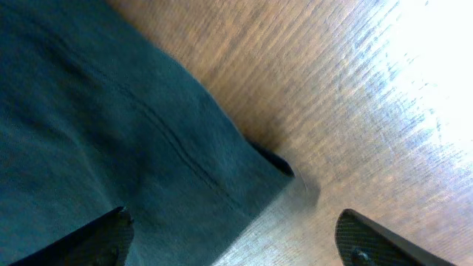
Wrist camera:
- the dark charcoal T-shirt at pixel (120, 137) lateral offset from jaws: left 4.7 centimetres
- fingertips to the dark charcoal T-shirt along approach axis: 1.7 centimetres
